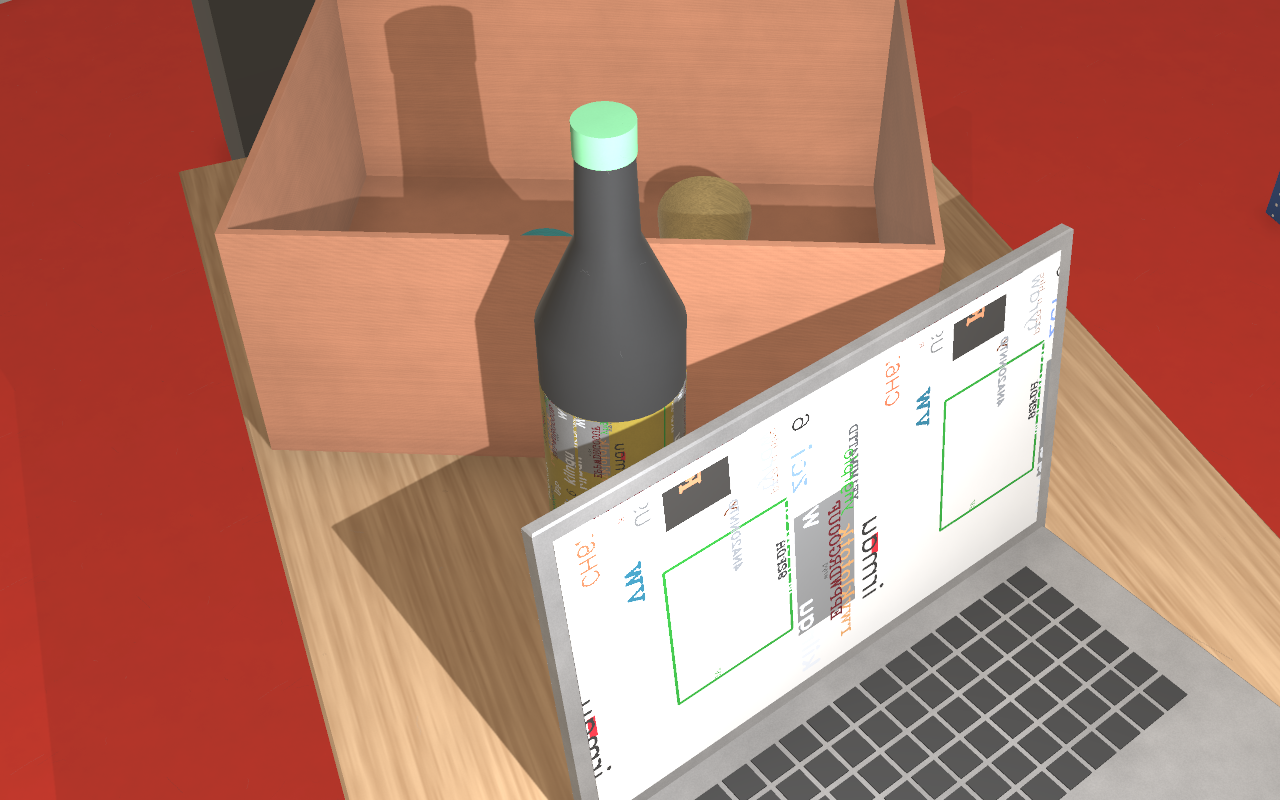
Question: Report the point-to-point distance between the bottle at 607,322 and point 1206,375.
A) 71.4 inches B) 34.5 inches
Answer: A) 71.4 inches

Question: I'd like to know the distance between point 344,333 and point 878,46.
A) 32.7 inches B) 17.3 inches
Answer: B) 17.3 inches

Question: Looking at this photo, what's the depth of the bottle at 607,322?
A) 14.1 inches B) 27.4 inches
Answer: B) 27.4 inches

Question: Which has the larger depth value, point 1206,375 or point 323,184?
A) point 1206,375 B) point 323,184
Answer: A) point 1206,375

